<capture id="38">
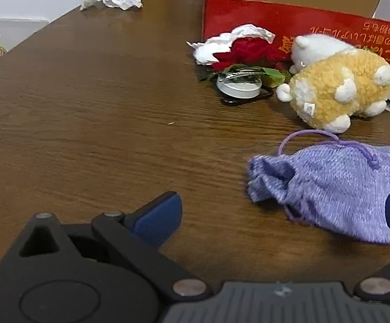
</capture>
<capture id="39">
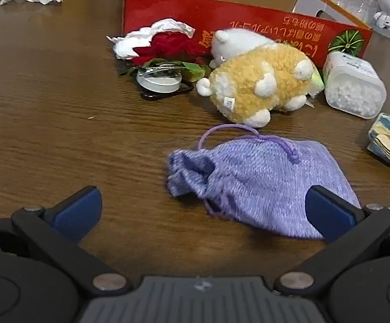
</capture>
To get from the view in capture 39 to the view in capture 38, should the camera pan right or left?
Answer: Left.
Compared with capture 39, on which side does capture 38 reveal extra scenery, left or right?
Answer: Left.
